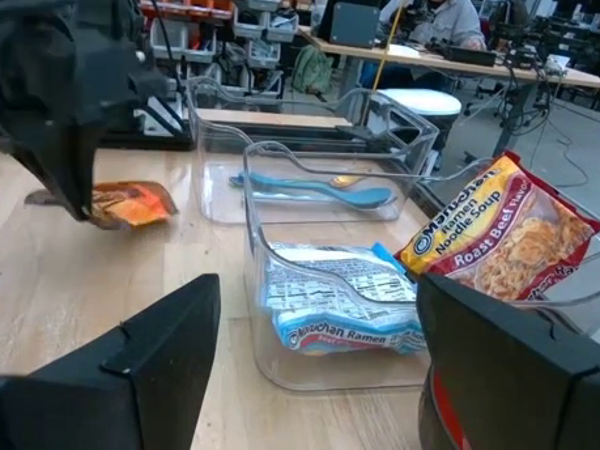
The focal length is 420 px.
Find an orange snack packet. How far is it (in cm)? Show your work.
Position in the image: (505, 240)
Opposite edges: (457, 197), (547, 288)
Size in pixels = √((547 - 457)² + (288 - 197)²) = 128 px
Physical size ≈ 9.8 cm
Distance = focal length × physical size / size in pixels = 420 × 9.8 / 128 = 32.2 cm
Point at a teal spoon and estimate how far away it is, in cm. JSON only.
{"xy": [369, 199], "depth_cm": 48.2}
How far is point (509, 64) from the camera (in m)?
2.20
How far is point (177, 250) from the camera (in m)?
0.38
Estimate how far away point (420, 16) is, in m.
2.44
